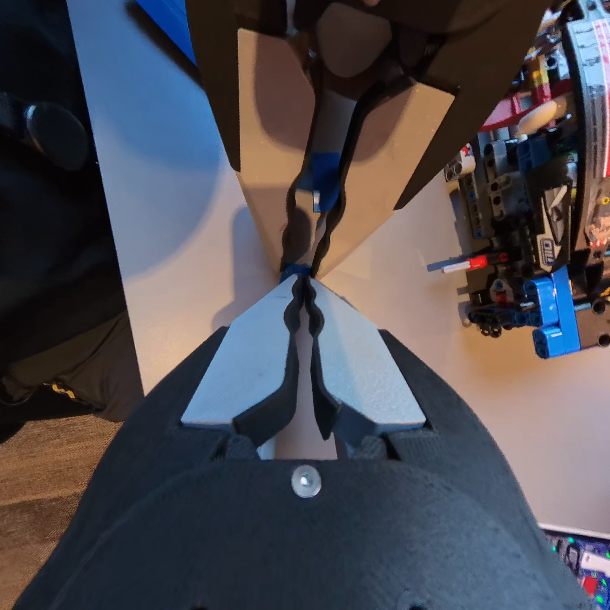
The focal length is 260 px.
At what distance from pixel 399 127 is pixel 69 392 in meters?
0.35

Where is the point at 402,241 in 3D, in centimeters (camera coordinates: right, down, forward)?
(6.2, -4.0, 16.3)

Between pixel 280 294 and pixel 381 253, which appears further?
pixel 381 253

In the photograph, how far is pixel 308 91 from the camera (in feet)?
0.26

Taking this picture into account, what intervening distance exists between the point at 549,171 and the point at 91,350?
33.2cm

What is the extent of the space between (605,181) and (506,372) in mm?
119

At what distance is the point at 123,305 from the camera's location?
0.22 m

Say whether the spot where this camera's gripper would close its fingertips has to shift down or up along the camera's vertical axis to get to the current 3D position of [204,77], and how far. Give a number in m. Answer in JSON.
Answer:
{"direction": "up", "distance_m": 0.057}

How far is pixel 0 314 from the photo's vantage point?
0.15 m

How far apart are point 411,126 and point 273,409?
0.325ft

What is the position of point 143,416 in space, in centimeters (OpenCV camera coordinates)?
(-4.1, 2.8, 6.5)

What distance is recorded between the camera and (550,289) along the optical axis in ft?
0.39

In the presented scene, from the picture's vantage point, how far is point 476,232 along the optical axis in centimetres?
15.8

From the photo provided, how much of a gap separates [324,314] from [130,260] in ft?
0.42

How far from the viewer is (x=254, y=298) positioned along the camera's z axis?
160mm

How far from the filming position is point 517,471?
0.17 meters

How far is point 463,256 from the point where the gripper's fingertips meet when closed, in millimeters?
105

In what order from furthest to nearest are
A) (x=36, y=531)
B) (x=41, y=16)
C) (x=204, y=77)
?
(x=36, y=531), (x=41, y=16), (x=204, y=77)

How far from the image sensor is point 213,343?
8.9cm

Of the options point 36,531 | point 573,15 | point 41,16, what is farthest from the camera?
point 36,531

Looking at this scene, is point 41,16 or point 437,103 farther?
point 41,16

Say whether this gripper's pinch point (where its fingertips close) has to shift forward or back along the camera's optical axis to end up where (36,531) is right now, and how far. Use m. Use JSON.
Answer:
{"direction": "forward", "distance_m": 0.672}

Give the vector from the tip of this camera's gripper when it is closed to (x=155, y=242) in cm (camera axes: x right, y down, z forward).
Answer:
(-9.0, -2.3, 0.2)

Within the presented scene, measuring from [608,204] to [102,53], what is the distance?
10.38 inches

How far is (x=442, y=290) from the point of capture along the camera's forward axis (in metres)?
0.17

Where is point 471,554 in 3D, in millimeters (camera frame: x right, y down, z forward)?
(27, 40, 41)
